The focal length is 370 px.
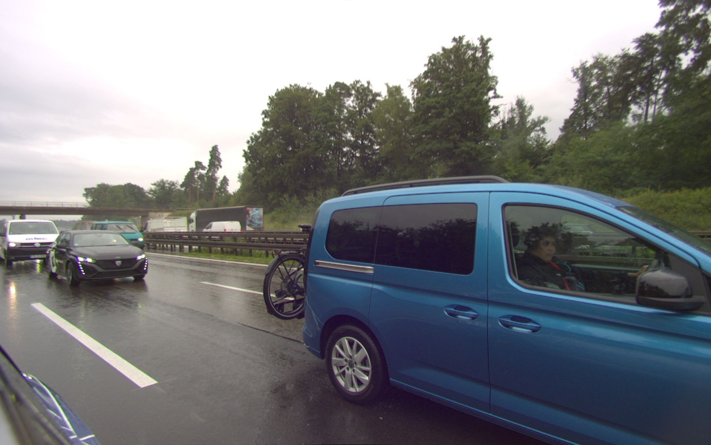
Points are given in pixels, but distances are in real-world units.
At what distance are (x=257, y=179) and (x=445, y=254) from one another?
74218 millimetres

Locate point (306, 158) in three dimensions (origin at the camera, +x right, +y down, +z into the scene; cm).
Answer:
(-783, -1095, 6599)

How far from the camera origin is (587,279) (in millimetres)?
3120

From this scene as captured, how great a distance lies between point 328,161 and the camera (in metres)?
63.3

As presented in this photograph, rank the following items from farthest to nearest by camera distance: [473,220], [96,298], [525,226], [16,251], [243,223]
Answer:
[243,223] > [16,251] > [96,298] > [473,220] > [525,226]

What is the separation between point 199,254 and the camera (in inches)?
811

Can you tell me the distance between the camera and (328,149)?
64.1 m

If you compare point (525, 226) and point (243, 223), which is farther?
point (243, 223)

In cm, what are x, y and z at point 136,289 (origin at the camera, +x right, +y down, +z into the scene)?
(-522, 163, 905)

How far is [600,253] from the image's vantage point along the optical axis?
1956 millimetres

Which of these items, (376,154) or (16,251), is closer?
(16,251)

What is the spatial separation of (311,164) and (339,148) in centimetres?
861

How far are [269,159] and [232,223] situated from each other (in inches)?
1482

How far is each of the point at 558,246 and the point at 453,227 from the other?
2.19ft

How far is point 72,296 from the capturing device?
26.9ft

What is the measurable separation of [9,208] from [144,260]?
9195 centimetres

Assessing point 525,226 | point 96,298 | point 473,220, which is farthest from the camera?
point 96,298

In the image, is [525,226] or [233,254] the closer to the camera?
[525,226]

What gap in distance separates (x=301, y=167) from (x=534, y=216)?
63959 mm

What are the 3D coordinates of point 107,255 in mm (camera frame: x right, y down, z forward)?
(-6471, 880, 9868)

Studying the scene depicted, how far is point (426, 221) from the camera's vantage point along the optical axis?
2.77 m

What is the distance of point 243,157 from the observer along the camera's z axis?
73499mm

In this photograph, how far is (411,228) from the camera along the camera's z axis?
9.25 ft
